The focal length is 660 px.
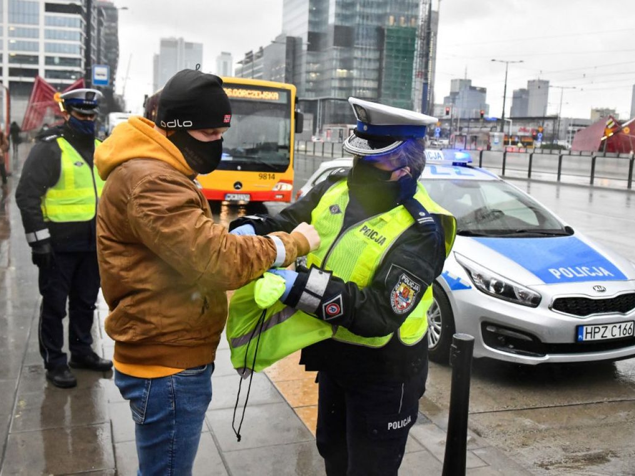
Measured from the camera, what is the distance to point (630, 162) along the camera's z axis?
25.3 m

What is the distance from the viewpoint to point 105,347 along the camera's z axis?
5.39m

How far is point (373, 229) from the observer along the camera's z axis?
7.56 feet

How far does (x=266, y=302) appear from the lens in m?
1.98

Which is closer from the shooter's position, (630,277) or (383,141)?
(383,141)

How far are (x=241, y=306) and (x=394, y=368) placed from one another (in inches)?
23.7

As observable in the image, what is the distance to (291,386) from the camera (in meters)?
4.69

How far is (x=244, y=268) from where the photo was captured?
1959 mm

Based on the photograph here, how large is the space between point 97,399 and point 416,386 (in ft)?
8.45

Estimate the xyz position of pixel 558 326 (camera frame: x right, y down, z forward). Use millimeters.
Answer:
(1738, 635, 4777)

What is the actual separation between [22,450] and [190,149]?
2319 millimetres

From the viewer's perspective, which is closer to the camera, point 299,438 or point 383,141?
point 383,141

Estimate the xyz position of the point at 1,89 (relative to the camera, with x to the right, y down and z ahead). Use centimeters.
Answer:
(-971, -458, 2002)

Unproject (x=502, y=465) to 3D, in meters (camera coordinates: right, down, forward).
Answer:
(1.02, 1.26, 3.66)

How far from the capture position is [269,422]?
4.04 metres

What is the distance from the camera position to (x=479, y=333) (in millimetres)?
5016

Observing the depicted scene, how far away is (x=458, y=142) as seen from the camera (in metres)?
68.5

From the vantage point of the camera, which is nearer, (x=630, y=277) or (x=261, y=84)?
(x=630, y=277)

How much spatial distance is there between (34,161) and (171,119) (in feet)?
8.48

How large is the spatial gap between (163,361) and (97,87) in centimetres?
2797

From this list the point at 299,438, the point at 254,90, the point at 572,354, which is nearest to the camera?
the point at 299,438

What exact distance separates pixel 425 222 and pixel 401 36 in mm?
77611

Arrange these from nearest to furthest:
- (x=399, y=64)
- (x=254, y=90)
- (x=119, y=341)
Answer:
(x=119, y=341), (x=254, y=90), (x=399, y=64)
